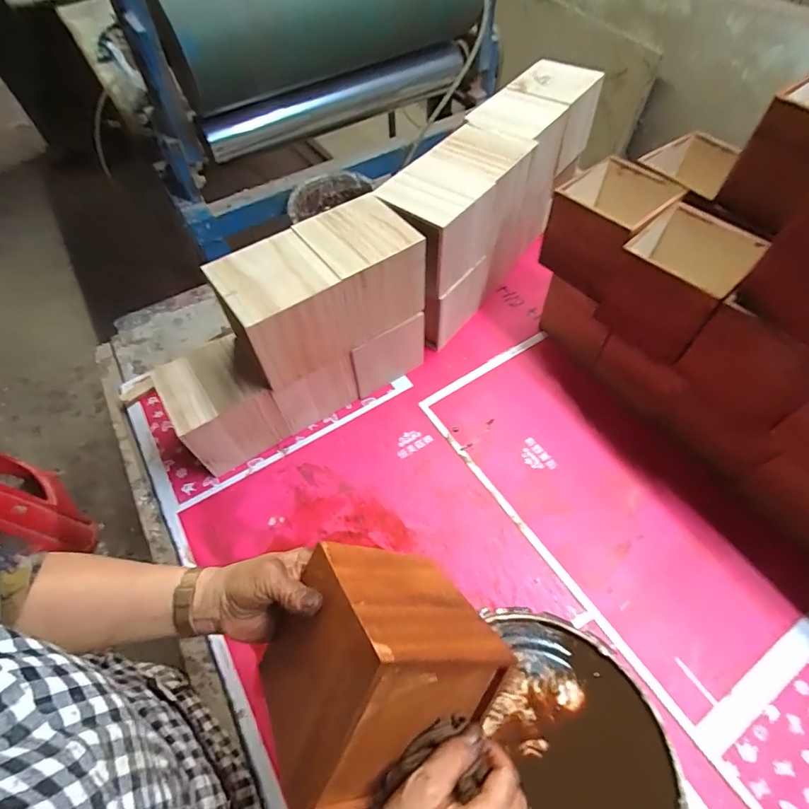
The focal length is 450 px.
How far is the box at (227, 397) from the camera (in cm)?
66.2
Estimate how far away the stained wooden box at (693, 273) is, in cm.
59.8
